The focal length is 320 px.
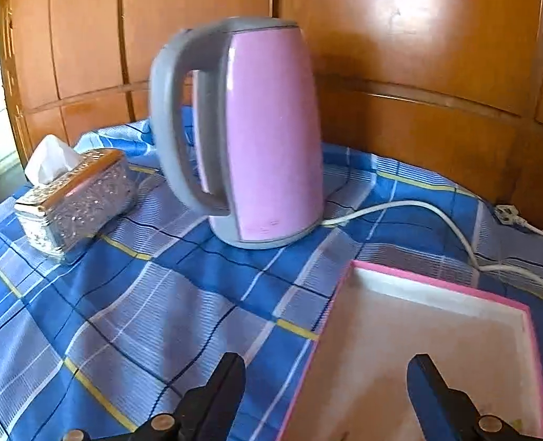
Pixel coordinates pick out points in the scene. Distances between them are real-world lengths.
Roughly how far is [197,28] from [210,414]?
0.889ft

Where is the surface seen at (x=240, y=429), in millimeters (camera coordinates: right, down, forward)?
(-28, 145, 194)

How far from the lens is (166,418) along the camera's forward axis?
72 millimetres

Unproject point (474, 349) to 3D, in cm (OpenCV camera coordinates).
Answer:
(17.7, 11.0, 22.7)

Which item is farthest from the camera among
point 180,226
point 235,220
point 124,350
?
point 180,226

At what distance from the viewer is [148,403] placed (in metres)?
0.210

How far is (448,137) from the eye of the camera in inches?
16.10

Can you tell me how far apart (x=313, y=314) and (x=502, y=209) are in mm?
348

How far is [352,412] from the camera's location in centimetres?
19.5

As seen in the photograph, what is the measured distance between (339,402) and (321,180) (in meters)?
0.249

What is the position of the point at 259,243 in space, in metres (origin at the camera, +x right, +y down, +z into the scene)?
(-0.014, 0.025, 0.357)

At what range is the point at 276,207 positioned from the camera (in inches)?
13.39

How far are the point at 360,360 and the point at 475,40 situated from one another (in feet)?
1.379

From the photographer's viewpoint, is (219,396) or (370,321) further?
(370,321)

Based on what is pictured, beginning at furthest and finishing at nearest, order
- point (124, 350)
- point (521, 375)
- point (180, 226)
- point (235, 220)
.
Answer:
point (180, 226), point (235, 220), point (124, 350), point (521, 375)

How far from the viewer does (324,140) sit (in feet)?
1.681

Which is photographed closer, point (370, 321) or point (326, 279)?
point (370, 321)

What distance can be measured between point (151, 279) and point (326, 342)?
0.676 ft

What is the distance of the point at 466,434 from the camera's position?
0.055 m

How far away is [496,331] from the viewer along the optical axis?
237 mm

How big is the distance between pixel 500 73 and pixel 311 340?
0.415m

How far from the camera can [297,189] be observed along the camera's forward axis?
34.2 centimetres

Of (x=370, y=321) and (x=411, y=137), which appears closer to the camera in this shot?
(x=370, y=321)
